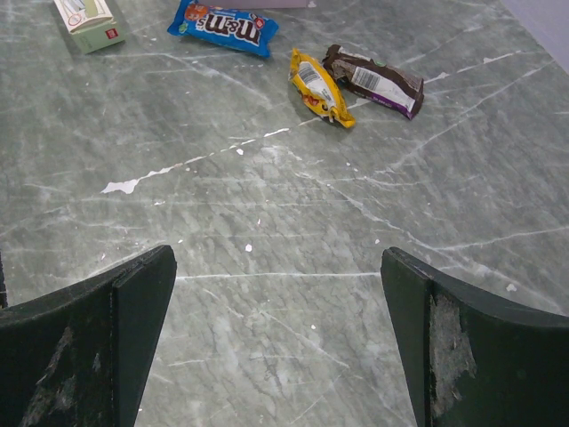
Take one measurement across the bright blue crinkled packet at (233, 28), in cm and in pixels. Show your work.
Real span ~ 12.3 cm
Edge pixels: (176, 15), (271, 38)
Span in the image = sqrt((271 - 176)**2 + (38 - 15)**2) = 98 px
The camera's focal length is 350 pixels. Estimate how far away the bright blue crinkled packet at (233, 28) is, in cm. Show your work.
Distance = focal length * real span / span in the image = 350 * 12.3 / 98 = 43.9 cm
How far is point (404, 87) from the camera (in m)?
0.416
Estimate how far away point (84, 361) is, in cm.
8.2
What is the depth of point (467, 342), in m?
0.081
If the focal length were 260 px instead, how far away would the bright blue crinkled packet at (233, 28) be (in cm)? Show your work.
Distance = focal length * real span / span in the image = 260 * 12.3 / 98 = 32.6 cm
